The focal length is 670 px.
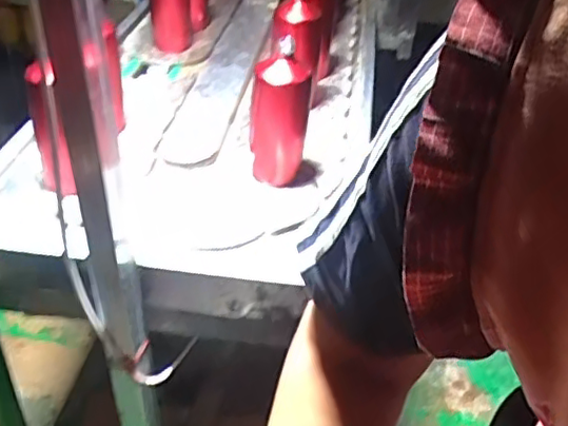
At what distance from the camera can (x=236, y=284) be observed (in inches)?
32.11

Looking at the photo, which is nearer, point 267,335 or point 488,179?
point 488,179

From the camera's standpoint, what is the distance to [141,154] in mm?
1025

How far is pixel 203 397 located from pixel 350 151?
23.73 inches

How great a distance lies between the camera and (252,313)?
0.83 metres

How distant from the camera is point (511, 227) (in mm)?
238

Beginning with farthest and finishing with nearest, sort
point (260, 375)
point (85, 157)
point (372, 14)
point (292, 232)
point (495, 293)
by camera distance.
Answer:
point (372, 14) > point (260, 375) > point (85, 157) > point (292, 232) > point (495, 293)

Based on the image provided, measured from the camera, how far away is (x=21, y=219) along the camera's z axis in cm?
101.0

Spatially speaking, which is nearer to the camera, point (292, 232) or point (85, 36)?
point (85, 36)

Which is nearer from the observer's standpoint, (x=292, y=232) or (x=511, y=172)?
(x=511, y=172)

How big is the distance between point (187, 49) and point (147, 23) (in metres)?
0.15

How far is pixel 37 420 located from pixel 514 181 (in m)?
1.50

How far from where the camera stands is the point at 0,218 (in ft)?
3.28

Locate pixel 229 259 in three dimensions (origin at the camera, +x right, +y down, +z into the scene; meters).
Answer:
(-0.073, 0.062, 0.884)

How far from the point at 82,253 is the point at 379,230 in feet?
2.30

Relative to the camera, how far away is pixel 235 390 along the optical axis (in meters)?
1.36

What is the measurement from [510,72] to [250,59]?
1118 millimetres

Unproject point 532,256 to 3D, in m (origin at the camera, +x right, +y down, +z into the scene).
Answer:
(0.090, 0.016, 0.240)

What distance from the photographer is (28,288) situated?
84.1 cm

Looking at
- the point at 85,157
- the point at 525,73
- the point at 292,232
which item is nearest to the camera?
the point at 525,73

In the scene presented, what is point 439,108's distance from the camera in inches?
9.31

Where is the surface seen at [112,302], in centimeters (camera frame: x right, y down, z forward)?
(-20.7, 10.7, 80.4)

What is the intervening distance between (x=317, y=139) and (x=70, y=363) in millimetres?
868
